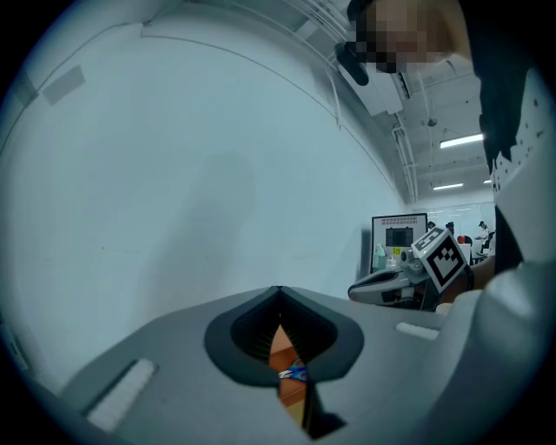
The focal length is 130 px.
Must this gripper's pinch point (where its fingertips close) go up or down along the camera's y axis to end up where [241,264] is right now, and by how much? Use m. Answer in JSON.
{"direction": "down", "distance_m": 0.097}

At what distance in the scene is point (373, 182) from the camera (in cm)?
140.8

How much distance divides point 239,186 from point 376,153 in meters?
2.490

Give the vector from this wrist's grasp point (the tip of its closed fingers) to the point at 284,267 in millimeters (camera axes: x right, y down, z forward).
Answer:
(22, 142, 436)

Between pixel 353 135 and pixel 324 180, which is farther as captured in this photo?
pixel 353 135

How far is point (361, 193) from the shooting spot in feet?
3.592

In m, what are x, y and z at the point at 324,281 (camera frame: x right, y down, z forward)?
(0.271, 0.343, 0.697)

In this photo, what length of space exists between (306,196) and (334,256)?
1.381 ft

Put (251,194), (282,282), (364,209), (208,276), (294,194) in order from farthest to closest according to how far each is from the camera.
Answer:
(364,209) → (294,194) → (282,282) → (251,194) → (208,276)

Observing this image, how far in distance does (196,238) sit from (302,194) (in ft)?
1.640

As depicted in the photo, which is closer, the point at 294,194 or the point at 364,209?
the point at 294,194

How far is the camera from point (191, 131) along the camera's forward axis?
14.21 inches

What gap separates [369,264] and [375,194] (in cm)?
87.3

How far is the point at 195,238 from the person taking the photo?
0.367 meters

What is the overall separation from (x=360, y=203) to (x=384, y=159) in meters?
2.230

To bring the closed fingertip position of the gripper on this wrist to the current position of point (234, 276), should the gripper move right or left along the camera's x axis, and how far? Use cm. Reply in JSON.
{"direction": "left", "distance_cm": 15.8}

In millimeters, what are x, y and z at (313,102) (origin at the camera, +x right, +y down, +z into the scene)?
(281, -944, 799)

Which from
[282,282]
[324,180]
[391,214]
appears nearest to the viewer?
[282,282]

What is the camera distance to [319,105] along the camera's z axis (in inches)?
33.12

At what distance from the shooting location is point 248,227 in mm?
469

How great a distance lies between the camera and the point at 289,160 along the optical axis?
606 mm

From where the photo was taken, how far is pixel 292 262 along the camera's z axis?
0.571m

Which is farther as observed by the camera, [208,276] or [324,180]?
[324,180]

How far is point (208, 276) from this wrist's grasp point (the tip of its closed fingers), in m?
0.373

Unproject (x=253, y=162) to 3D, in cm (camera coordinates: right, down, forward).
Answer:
(-9.7, -24.1, 49.5)

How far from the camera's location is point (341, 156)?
929mm

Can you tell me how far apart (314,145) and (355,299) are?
821mm
